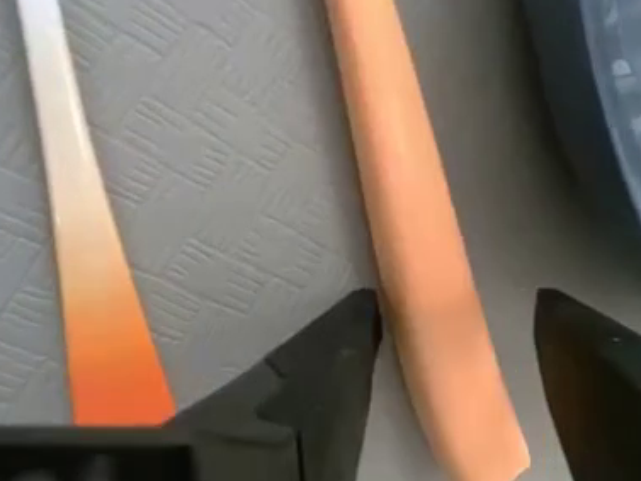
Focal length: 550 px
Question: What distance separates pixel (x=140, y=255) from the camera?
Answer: 99 mm

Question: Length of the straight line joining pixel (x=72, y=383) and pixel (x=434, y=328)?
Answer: 62 mm

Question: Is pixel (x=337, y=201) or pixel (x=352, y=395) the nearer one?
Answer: Pixel (x=352, y=395)

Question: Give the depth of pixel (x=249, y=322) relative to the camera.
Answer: 108 mm

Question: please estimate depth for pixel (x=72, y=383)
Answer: 96 mm

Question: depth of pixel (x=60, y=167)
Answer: 91 mm

